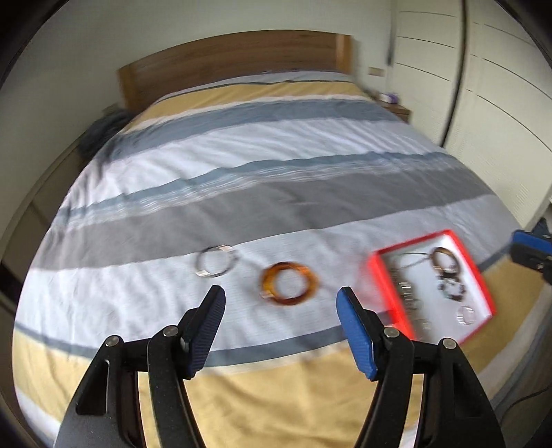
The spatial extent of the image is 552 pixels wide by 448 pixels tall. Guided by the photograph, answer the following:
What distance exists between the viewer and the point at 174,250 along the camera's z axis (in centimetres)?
37.1

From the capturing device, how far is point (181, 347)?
6.7 centimetres

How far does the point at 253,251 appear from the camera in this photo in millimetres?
361

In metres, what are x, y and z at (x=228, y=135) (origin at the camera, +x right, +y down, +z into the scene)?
(-0.185, -0.352, 0.688)

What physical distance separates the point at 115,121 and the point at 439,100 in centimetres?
249.6

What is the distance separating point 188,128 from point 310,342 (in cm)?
93.8

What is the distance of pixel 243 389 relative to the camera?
0.720ft

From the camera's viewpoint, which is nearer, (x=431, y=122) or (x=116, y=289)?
(x=116, y=289)

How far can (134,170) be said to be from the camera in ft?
1.963

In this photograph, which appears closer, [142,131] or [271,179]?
[271,179]

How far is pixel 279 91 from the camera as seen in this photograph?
3.460ft

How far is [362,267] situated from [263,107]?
3.014ft

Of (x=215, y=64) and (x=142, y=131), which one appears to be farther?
(x=215, y=64)

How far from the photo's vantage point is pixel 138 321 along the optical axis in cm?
27.3

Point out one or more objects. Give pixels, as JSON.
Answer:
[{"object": "thin silver bangle", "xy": [216, 261]}, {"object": "amber bangle", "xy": [289, 283]}]

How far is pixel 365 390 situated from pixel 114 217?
65.2 centimetres

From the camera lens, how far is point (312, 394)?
21.1 cm

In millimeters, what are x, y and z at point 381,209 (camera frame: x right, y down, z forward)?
(215, -53, 420)
